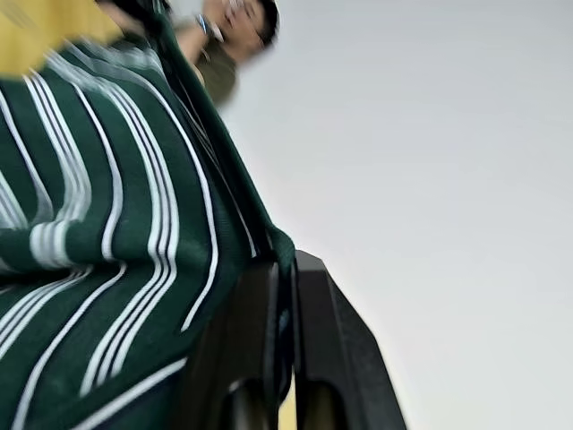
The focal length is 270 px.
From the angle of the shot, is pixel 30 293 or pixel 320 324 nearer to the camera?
pixel 320 324

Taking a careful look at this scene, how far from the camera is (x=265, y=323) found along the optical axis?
0.062 metres

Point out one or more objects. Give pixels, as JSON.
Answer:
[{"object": "T-shirt", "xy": [99, 270]}]

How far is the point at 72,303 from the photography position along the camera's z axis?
4.84 inches

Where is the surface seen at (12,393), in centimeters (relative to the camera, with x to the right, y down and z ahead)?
(-10.2, 6.1, 9.8)

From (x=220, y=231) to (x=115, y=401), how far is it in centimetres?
6.6

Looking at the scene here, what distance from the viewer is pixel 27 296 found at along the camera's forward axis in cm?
12.8

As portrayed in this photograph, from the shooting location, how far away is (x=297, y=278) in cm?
7.5

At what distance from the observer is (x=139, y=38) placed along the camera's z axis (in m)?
0.215

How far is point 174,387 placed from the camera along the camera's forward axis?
3.50 inches

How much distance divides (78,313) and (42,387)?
0.098 feet

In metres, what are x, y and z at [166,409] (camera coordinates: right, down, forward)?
(-0.038, 0.057, 0.087)

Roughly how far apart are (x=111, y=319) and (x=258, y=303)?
8.7cm

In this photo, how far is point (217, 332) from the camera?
6.2 centimetres

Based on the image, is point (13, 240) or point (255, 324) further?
point (13, 240)

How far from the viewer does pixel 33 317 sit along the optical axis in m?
0.120

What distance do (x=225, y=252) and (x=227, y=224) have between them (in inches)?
0.46
